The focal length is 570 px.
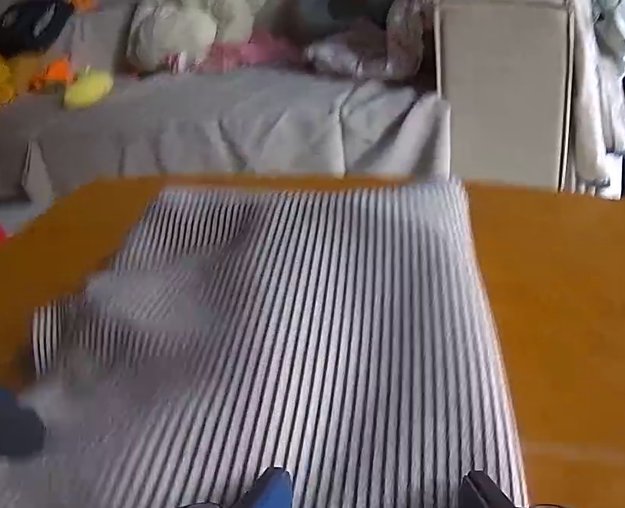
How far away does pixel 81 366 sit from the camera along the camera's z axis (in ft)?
0.639

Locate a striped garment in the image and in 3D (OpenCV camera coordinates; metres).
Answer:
(336, 335), at (0.008, 0.027, 0.190)

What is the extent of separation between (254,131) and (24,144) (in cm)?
76.6

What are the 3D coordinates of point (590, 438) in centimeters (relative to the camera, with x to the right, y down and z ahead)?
(11.0, 7.1, 19.9)

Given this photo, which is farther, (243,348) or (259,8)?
(259,8)

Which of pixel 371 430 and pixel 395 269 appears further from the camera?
pixel 395 269

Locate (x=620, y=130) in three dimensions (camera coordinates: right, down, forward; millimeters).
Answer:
(706, -316, 1185)

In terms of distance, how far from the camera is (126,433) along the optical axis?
160 mm

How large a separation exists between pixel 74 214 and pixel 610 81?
112.5 cm

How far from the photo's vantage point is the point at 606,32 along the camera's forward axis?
106.3cm

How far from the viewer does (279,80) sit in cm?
126.6

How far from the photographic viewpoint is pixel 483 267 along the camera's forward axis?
324 millimetres

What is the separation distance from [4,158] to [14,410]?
5.322 ft

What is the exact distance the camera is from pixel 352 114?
1086 mm

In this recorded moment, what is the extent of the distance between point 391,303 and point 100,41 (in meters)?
2.094

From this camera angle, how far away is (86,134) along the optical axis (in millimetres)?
1379

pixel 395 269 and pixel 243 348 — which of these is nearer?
pixel 243 348

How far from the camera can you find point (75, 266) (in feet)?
1.316
